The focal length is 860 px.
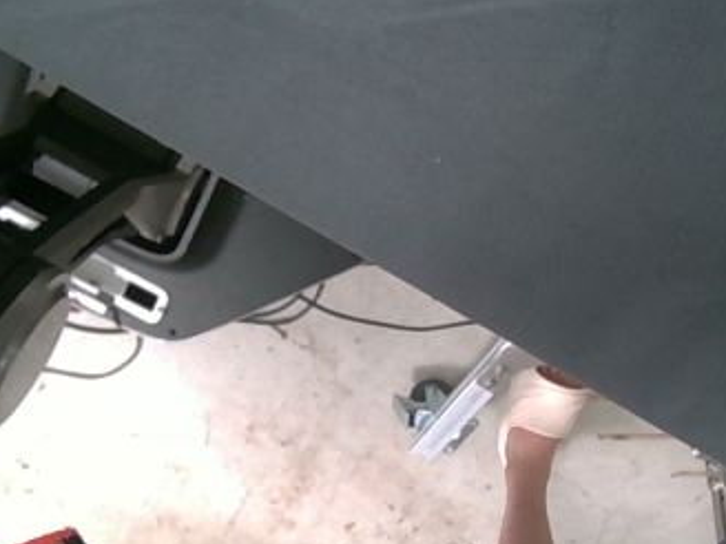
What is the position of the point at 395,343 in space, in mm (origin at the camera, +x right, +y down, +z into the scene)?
(56, 125, 1460)

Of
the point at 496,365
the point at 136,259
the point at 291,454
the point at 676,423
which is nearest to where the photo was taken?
the point at 676,423

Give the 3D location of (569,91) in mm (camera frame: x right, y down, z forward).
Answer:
(51, -44, 210)

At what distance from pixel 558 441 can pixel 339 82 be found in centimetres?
130.6

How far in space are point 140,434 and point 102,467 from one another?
16.3cm

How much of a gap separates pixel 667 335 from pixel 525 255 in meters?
0.048

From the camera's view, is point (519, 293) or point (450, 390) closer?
point (519, 293)

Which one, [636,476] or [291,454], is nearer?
[636,476]

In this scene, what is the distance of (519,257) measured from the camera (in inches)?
9.33

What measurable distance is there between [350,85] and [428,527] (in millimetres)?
1609

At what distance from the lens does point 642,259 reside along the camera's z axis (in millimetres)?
229

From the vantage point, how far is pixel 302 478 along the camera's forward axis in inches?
67.34

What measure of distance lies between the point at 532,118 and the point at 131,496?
5.958ft

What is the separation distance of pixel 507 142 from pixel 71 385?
1.617 m

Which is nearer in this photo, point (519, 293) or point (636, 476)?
point (519, 293)

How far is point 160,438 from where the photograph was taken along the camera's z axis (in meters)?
1.734

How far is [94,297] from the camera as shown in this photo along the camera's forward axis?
3.452 ft

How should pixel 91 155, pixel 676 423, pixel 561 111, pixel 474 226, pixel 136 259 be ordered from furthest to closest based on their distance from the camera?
pixel 136 259 → pixel 91 155 → pixel 676 423 → pixel 474 226 → pixel 561 111

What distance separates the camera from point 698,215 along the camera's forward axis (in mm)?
219

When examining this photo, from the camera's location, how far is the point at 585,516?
1.592m

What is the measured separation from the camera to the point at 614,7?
7.77 inches

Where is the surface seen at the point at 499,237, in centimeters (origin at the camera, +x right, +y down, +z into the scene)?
(3.8, -0.9, 23.5)

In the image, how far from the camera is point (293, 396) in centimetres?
158.3
